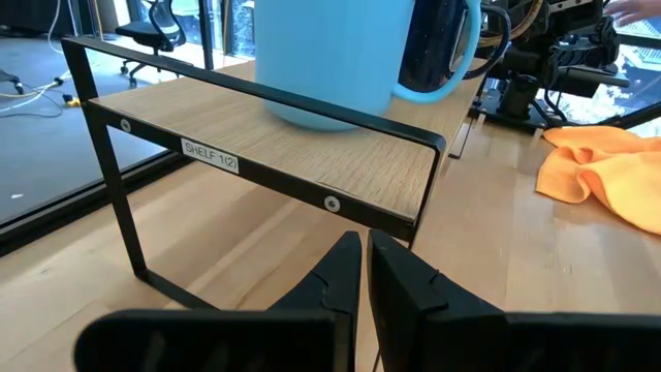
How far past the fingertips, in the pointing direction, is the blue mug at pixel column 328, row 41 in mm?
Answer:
78mm.
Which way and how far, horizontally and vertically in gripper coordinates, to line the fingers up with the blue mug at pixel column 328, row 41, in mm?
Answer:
Left 13mm, up 67mm.
